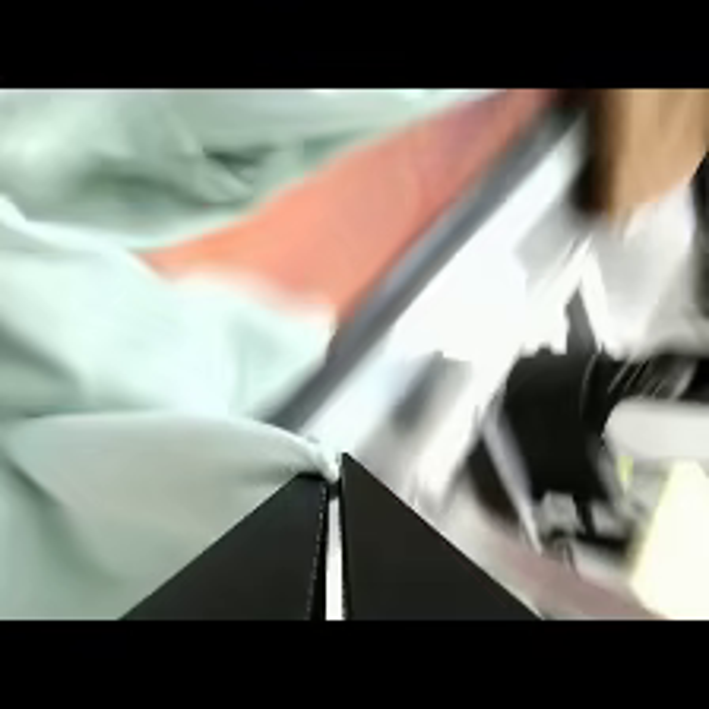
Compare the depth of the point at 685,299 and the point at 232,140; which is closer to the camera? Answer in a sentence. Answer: In the depth comparison of the point at 685,299 and the point at 232,140, the closer one is the point at 232,140.
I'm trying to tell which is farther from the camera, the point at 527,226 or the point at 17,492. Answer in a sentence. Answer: Between the point at 527,226 and the point at 17,492, the object deeper in the scene is the point at 527,226.
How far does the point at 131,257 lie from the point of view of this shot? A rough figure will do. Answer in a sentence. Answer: Along the camera's viewing axis, the point at 131,257 is 43 centimetres out.
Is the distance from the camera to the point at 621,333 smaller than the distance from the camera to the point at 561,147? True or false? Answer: False.
